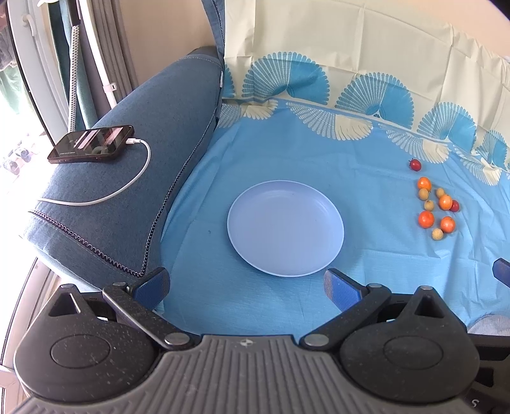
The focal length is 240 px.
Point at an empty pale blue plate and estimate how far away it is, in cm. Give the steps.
Pixel: (286, 228)
Edge pixels: (227, 228), (344, 228)
Apparent size = 344 - 227 = 117 px
Real size: about 19.8 cm
Depth = focal length * real size / apparent size = 240 * 19.8 / 117 = 40.6 cm
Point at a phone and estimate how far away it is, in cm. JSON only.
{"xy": [91, 144], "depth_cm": 29.8}
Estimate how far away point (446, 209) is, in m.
0.42
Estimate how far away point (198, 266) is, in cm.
36.5
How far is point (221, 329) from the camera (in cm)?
30.8
